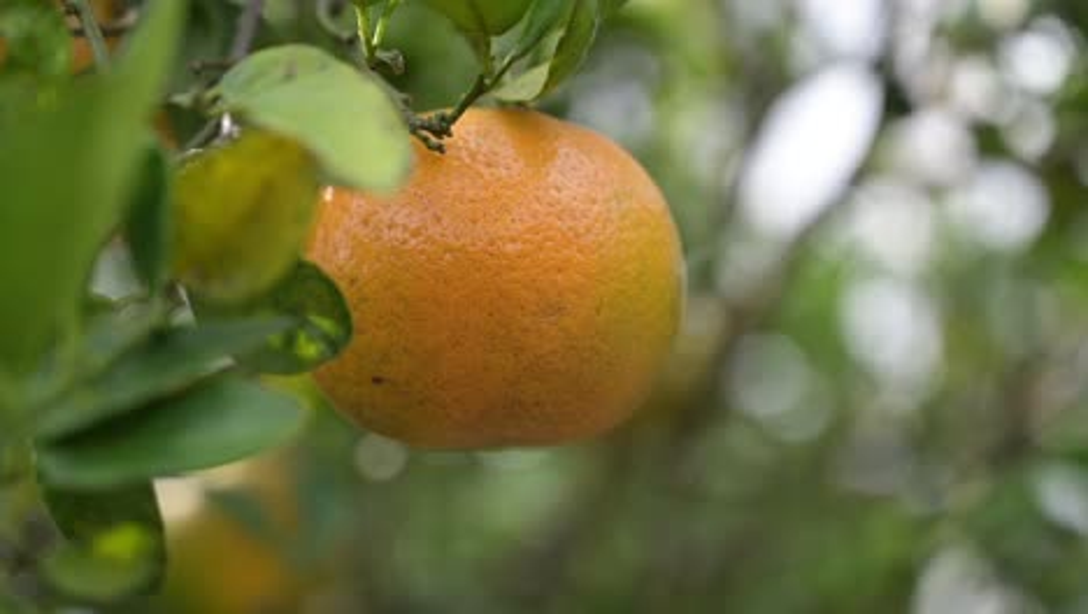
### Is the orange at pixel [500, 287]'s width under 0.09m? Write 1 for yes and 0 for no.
1

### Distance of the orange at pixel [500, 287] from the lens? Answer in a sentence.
The image puts the orange at pixel [500, 287] at a depth of 0.472m.

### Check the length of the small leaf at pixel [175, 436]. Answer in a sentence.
Along its longest axis, the small leaf at pixel [175, 436] measures 0.042m.

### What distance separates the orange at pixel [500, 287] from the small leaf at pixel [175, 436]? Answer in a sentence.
A string stretched from the orange at pixel [500, 287] to the small leaf at pixel [175, 436] would measure 0.116m.

